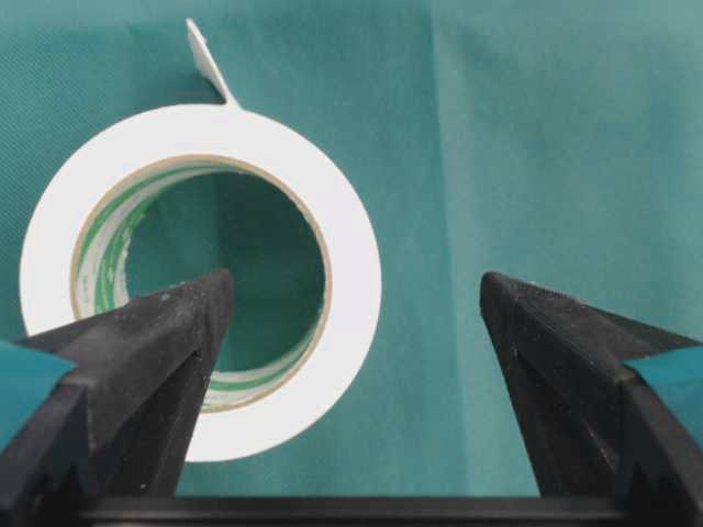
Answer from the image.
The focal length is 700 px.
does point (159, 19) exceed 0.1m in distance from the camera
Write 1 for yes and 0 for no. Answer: 1
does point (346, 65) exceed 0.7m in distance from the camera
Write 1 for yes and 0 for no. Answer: 0
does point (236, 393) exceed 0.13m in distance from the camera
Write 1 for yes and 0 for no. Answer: 1
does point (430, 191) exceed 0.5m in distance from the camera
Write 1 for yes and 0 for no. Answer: 0
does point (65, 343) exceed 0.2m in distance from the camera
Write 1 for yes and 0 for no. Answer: 0
